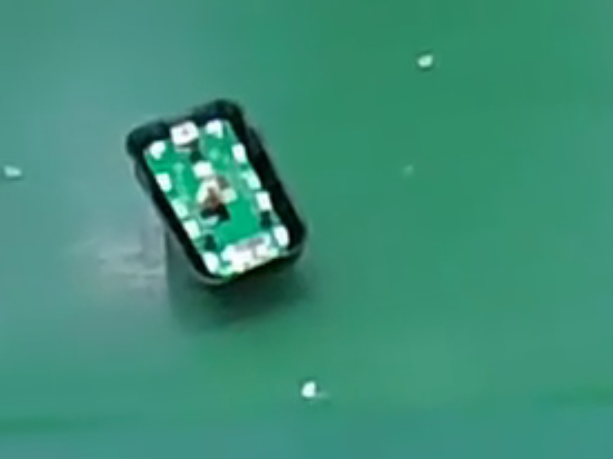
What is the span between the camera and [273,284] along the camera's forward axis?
53.1 cm

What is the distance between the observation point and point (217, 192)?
52.9 centimetres

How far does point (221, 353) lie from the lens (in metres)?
0.511

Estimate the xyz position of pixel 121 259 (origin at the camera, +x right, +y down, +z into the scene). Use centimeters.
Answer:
(-6.6, 1.0, 55.7)

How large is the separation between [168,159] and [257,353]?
78 mm

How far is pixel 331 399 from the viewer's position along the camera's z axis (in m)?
0.484

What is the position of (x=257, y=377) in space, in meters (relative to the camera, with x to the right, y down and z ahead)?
(-0.015, 0.048, 0.498)

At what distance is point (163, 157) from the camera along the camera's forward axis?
1.757 feet

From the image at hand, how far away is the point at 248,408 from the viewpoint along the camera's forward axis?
48.7cm

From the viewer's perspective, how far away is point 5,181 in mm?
596

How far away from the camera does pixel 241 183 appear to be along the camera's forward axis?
532mm

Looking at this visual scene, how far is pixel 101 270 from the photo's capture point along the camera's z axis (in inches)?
21.83

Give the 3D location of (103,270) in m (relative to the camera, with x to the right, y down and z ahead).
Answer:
(-0.071, 0.014, 0.555)
